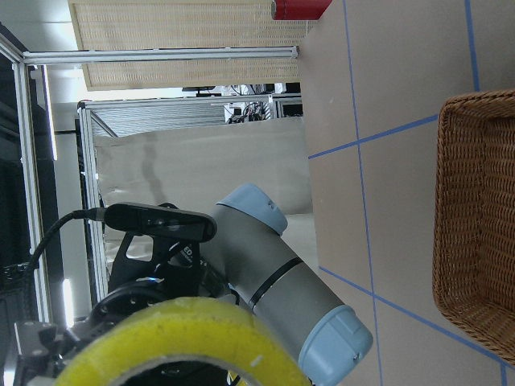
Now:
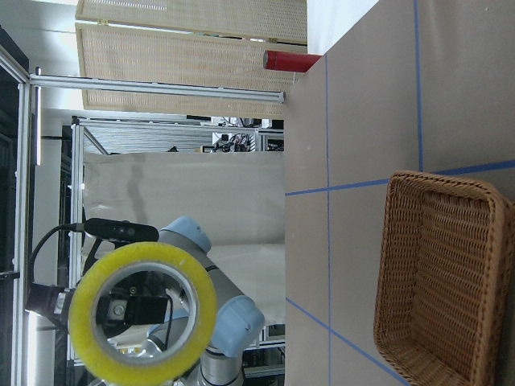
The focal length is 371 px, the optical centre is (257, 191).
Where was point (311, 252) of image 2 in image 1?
[345, 215]
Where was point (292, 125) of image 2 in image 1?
[309, 79]
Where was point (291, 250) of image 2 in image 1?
[321, 216]
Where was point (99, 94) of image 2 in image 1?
[100, 70]
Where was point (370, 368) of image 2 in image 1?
[427, 335]
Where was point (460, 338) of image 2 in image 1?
out of view
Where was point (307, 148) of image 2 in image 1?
[330, 100]
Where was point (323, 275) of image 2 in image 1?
[360, 237]
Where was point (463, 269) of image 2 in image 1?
out of view
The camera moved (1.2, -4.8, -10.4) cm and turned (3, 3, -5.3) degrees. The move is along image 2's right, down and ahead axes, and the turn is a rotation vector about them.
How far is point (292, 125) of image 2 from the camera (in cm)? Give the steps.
Match in image 1: (309, 79)
Lens distortion: small
Corrected for the turn = (309, 79) rotated by (-3, -3, 5.3) degrees = (298, 105)
Disparity in y = 105 - 125 = -20 px
Pixels from centre = 105 - 191 = -86 px
Depth = (focal length * move down - pixels from centre * move ahead) / disparity = (371 * (-4.8) - (-86) * (-10.4)) / (-20) = (-1780.8 - 894.4) / (-20) = -2675.2 / (-20) = 133.8 cm
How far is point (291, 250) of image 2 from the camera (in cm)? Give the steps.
Match in image 1: (321, 216)
Lens distortion: small
Corrected for the turn = (321, 216) rotated by (-3, -3, 5.3) degrees = (298, 240)
Disparity in y = 240 - 250 = -10 px
Pixels from centre = 240 - 191 = 49 px
Depth = (focal length * move down - pixels from centre * move ahead) / disparity = (371 * (-4.8) - 49 * (-10.4)) / (-10) = (-1780.8 - (-509.6)) / (-10) = -1271.2 / (-10) = 127.1 cm
